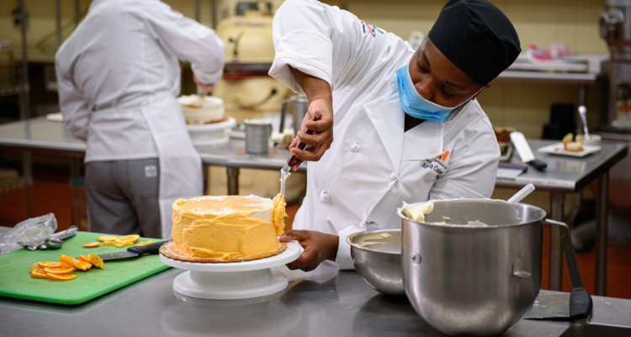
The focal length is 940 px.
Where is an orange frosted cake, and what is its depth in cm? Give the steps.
Pixel: (227, 227)
Edge pixels: (172, 231), (283, 224)
Apparent span = sqrt((283 - 172)**2 + (231 - 224)**2) = 111 px
True span ~ 23.1 cm
Depth = focal length * true span / apparent span = 940 * 23.1 / 111 = 195.6 cm
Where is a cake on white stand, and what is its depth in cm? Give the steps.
Pixel: (232, 277)
Edge pixels: (173, 282), (299, 254)
Apparent span = sqrt((299 - 173)**2 + (282 - 254)**2) = 129 px
True span ~ 27.1 cm
Depth = focal length * true span / apparent span = 940 * 27.1 / 129 = 197.5 cm
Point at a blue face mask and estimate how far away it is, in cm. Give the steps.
Pixel: (420, 101)
Edge pixels: (396, 79), (447, 115)
Apparent span = sqrt((447 - 396)**2 + (115 - 79)**2) = 62 px
True span ~ 14.6 cm
Depth = focal length * true span / apparent span = 940 * 14.6 / 62 = 221.4 cm
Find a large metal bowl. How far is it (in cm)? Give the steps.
Pixel: (379, 259)
Edge pixels: (365, 232), (395, 295)
Apparent span = sqrt((395 - 365)**2 + (295 - 232)**2) = 70 px
True span ~ 14.2 cm
Depth = focal length * true span / apparent span = 940 * 14.2 / 70 = 190.7 cm
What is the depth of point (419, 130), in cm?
226.1
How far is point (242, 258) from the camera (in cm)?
193.7
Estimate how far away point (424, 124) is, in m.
2.26
